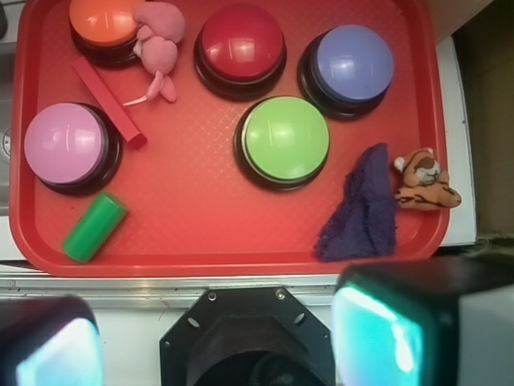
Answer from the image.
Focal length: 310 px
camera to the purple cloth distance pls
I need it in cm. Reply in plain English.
From where the picture was taken, the purple cloth is about 28.0 cm away.
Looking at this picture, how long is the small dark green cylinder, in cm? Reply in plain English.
The overall length of the small dark green cylinder works out to 6.6 cm.
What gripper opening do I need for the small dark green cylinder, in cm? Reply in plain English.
The physical width of the small dark green cylinder comes out to 2.8 cm.
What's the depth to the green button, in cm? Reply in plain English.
The z-distance from the camera to the green button is 26.3 cm.
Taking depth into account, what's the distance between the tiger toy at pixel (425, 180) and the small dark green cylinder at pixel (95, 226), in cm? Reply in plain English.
A straight line from the tiger toy to the small dark green cylinder would be 30.3 cm long.
